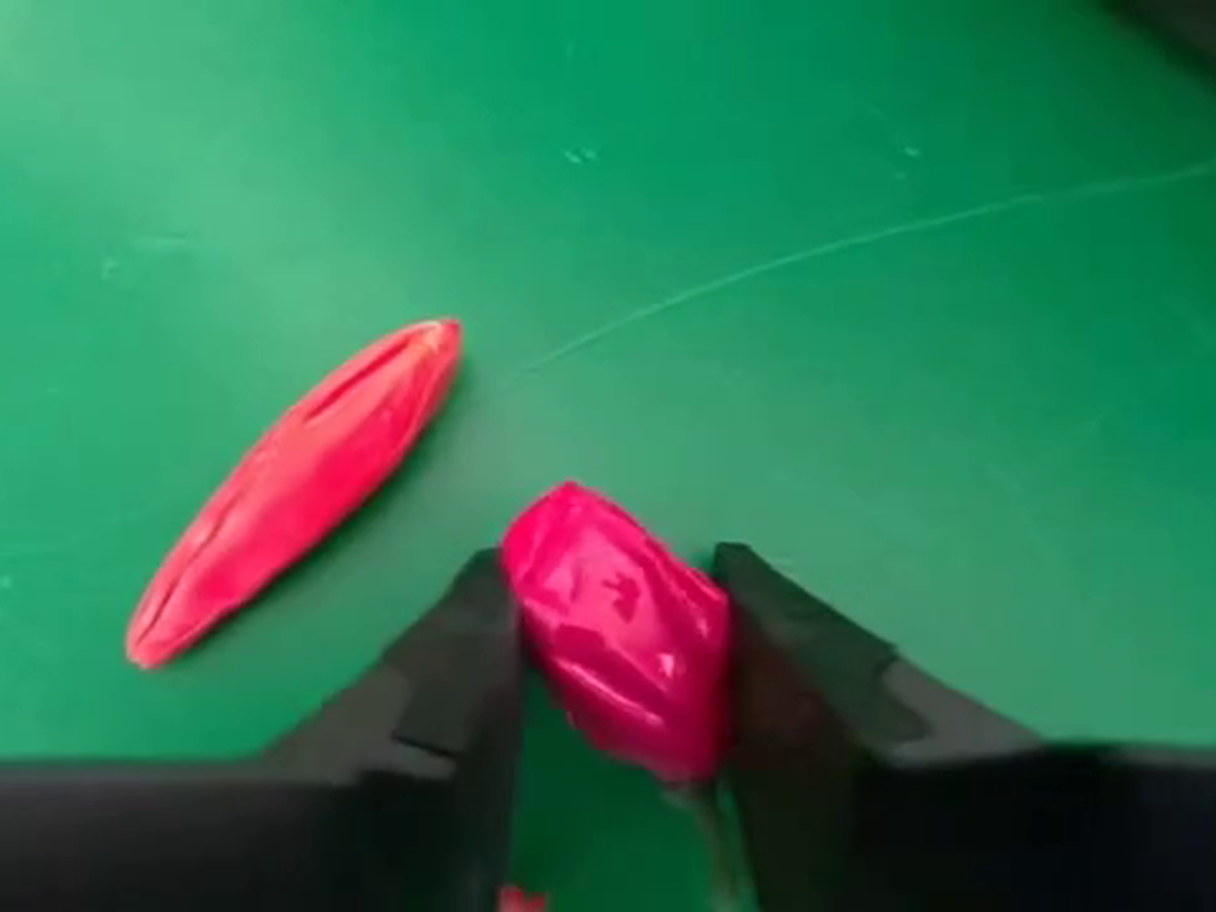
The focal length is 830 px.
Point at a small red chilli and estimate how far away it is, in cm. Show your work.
Position in the image: (330, 452)
Endpoints: (129, 652), (456, 324)
Span in pixels = sqrt((456 - 129)^2 + (652 - 324)^2) = 463 px
Real span ≈ 6.3 cm
Distance from the camera = focal length * real span / span in pixels = 830 * 6.3 / 463 = 11.3 cm
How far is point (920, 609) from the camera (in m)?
0.115
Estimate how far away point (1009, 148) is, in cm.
13.1
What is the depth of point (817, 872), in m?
0.073
